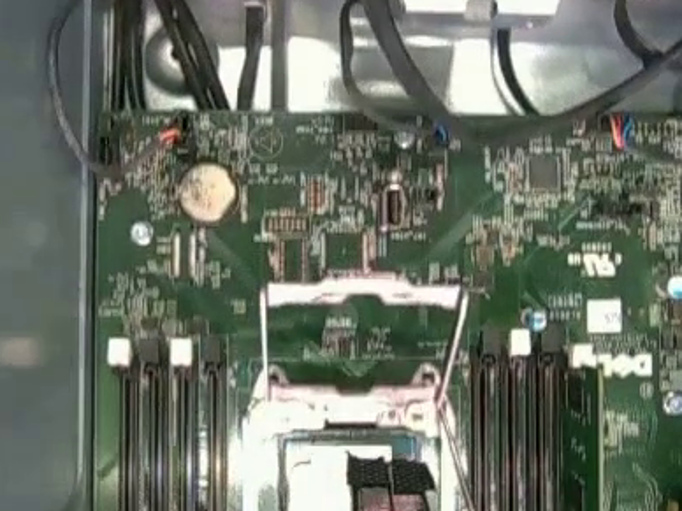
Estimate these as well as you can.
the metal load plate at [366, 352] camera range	25.4 centimeters.
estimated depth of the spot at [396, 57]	19.1 centimeters.
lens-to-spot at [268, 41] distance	26.7 centimeters.
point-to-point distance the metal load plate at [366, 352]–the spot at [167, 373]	7.1 centimeters.
